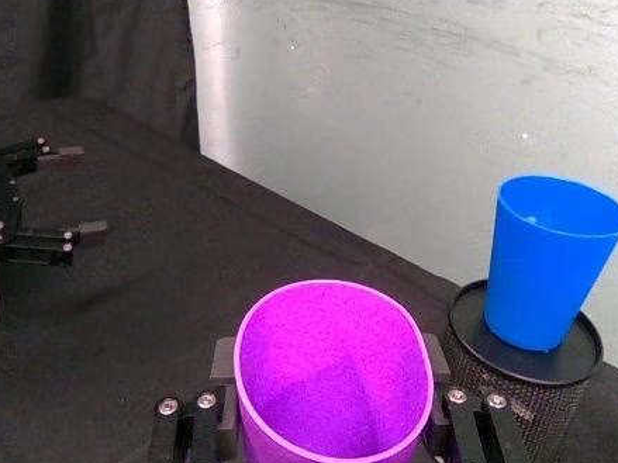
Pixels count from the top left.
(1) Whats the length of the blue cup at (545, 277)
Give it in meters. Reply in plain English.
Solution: The object referred to as the blue cup at (545, 277) is roughly 0.095 meters long.
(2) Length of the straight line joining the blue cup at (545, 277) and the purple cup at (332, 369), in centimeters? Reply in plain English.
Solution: Going straight from the blue cup at (545, 277) to the purple cup at (332, 369) covers 15.5 centimeters.
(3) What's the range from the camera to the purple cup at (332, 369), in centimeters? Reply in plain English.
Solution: The z-distance from the camera to the purple cup at (332, 369) is 16.9 centimeters.
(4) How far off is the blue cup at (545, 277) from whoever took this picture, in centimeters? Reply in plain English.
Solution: In camera coordinates, the blue cup at (545, 277) has a depth of 27.4 centimeters.
